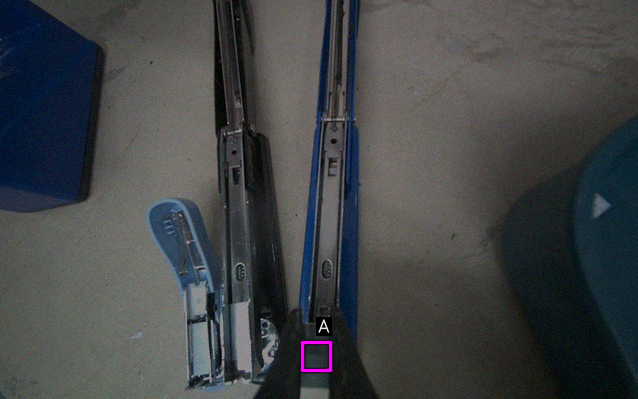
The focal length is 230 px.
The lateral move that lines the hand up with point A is 0.1 centimeters to the right.
